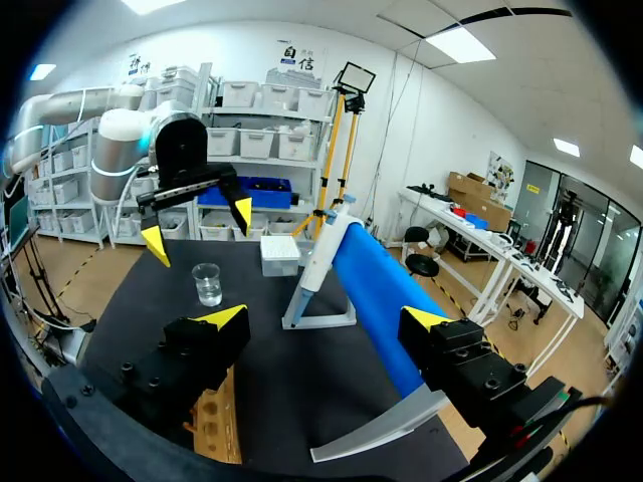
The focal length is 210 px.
camera to the surface at <367, 59> distance pls
Options: 186 centimeters | 491 centimeters | 797 centimeters | 302 centimeters

186 centimeters

What's the range from the camera to the pipette near <316, 253>?
Options: 49 centimeters | 29 centimeters

29 centimeters

Tell me the distance from the camera to the surface at <336, 290>.
Options: 113 centimeters | 28 centimeters | 56 centimeters | 14 centimeters

56 centimeters

Which is closer to where the photo was taken from, the surface at <162, 251> or the surface at <356, 264>?
Options: the surface at <356, 264> | the surface at <162, 251>

the surface at <162, 251>

Depth comparison between the surface at <493, 274> and the surface at <399, 228>: which is farther?
Options: the surface at <493, 274> | the surface at <399, 228>

the surface at <399, 228>

